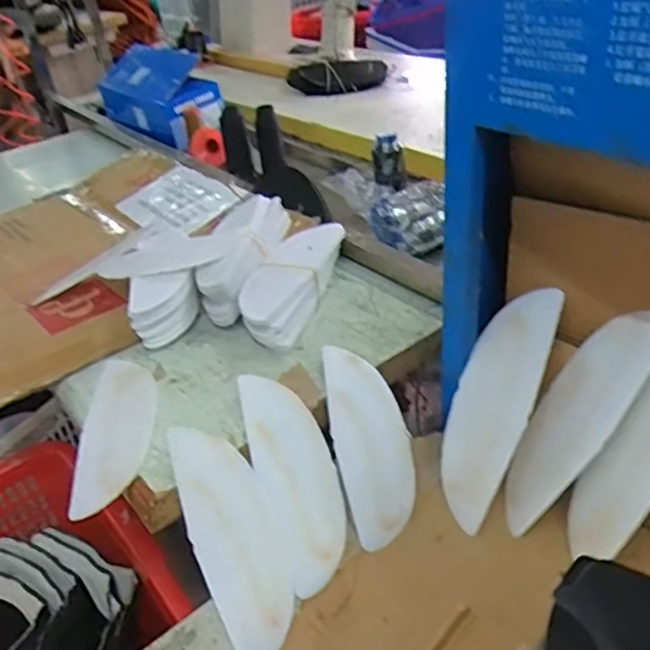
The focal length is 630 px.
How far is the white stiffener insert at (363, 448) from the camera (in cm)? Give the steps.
Edge pixels: (331, 345), (382, 548)
Real size: about 20.5 cm
Size in pixels = sqrt((382 - 331)^2 + (548 - 345)^2) = 209 px
Depth = focal length * real size / size in pixels = 630 * 20.5 / 209 = 61.8 cm
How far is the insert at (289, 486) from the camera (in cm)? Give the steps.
Edge pixels: (253, 375), (325, 586)
Real size: about 20.8 cm
Size in pixels = sqrt((325 - 253)^2 + (586 - 375)^2) = 223 px
Depth = focal length * real size / size in pixels = 630 * 20.8 / 223 = 58.8 cm
